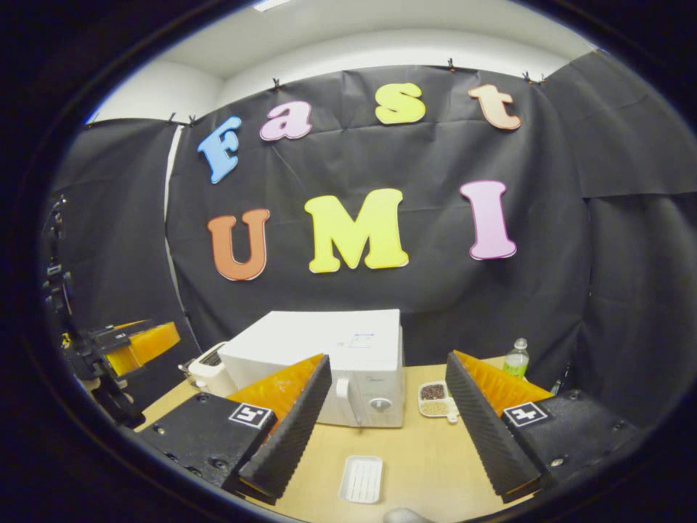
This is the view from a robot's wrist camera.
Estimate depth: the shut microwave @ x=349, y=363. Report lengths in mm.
The depth is 389 mm.
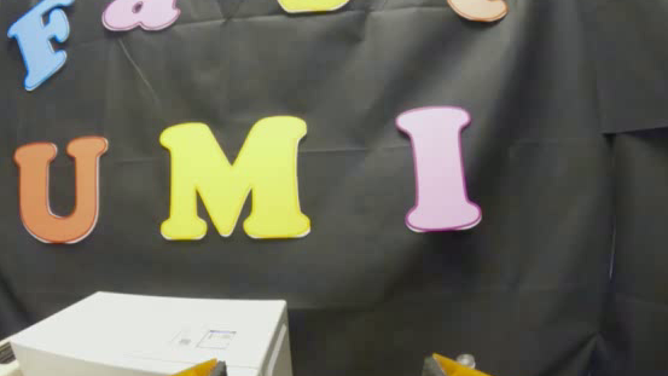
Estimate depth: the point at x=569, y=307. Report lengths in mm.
The depth is 784 mm.
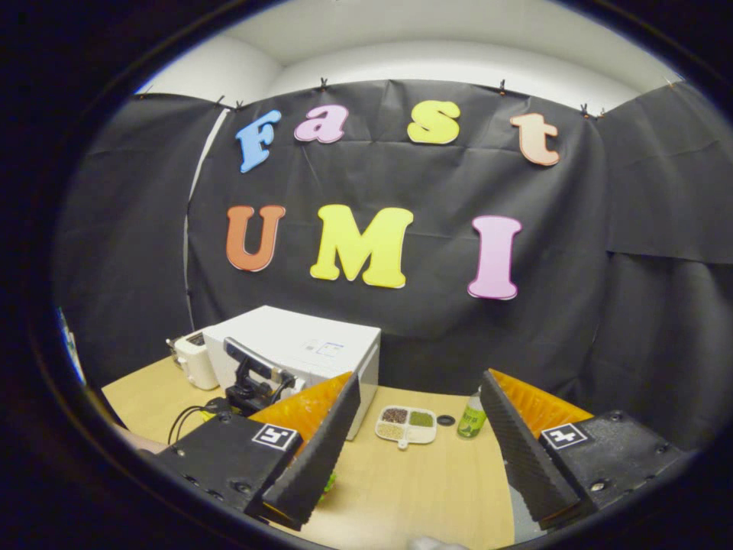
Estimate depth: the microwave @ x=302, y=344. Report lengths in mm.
The depth is 559 mm.
